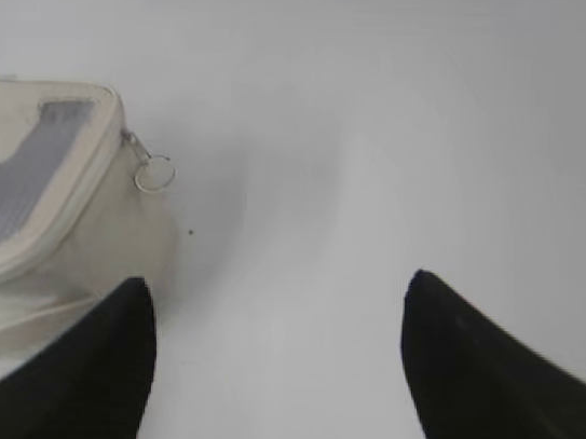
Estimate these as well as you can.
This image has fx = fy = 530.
forward fingertip travel left to the bag seen at column 36, row 202 (mm): 164
hand lateral shift for the bag seen at column 36, row 202 (mm; use signs: + is right): -127
